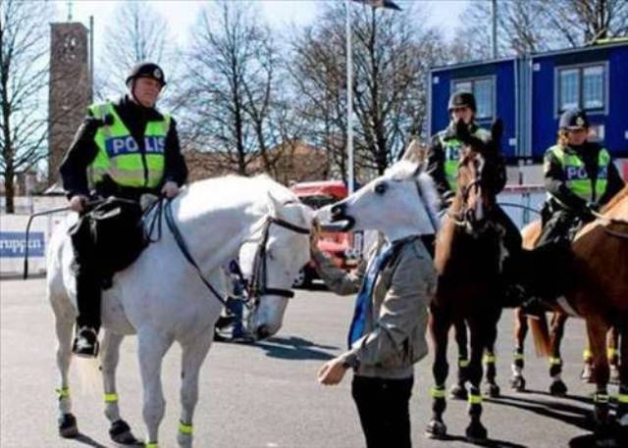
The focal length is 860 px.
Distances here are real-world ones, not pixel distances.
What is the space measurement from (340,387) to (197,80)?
35168 mm

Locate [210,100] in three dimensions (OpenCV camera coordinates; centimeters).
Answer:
(-503, -601, 4203)

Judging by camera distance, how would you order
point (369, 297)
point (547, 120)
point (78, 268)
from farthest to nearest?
point (547, 120) → point (78, 268) → point (369, 297)

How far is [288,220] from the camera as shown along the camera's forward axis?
5.01 m

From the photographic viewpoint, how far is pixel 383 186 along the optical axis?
4.17 metres

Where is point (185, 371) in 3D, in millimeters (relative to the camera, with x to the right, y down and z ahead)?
(-886, 1018, 5980)

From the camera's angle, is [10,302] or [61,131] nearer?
[10,302]

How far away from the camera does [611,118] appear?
17156 mm

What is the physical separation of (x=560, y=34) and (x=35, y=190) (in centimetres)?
2687

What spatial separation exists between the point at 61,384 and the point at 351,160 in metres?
17.1

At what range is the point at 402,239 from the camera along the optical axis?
411cm

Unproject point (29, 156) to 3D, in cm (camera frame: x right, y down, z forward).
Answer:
(-1291, -308, 3931)

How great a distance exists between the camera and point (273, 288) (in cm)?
490

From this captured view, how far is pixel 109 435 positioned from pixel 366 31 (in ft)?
120

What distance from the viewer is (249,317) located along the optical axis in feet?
16.4

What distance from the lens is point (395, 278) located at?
4.04 m

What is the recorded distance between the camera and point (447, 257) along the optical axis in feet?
24.1

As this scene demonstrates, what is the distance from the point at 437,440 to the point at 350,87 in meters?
19.4

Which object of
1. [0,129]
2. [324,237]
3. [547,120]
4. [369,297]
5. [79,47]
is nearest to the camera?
[369,297]

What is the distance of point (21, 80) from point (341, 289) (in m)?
37.7

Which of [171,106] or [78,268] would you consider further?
[171,106]

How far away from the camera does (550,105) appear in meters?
18.0

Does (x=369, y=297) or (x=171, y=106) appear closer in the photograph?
(x=369, y=297)
